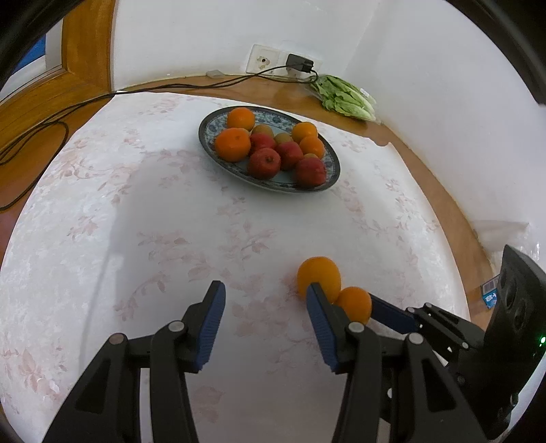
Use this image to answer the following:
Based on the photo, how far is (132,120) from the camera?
215 millimetres

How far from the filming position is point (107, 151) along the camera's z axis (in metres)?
0.175

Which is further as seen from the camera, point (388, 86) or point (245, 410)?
point (388, 86)

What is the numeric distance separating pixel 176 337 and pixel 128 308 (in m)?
0.074

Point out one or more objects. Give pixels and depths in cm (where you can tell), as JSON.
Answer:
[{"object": "wall charger", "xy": [300, 63], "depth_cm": 41.2}, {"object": "black cable", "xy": [170, 87]}, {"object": "bagged lettuce", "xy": [344, 95], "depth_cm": 42.0}, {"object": "blue patterned plate", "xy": [327, 182]}]

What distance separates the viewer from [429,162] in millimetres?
499

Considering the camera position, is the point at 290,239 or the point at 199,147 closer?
the point at 290,239

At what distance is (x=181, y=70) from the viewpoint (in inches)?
13.03

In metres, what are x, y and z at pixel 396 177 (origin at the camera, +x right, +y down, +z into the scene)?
(0.248, -0.106, 0.326)

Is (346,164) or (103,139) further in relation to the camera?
(346,164)

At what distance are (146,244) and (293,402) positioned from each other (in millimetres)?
159

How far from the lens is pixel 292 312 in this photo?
0.486ft

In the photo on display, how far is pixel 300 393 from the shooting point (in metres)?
0.115

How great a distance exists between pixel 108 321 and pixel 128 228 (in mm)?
74

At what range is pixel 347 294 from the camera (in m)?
0.141

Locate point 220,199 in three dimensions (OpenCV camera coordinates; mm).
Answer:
(-39, -30, 184)

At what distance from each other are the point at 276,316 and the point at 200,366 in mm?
84

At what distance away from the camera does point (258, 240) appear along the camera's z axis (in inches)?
6.86
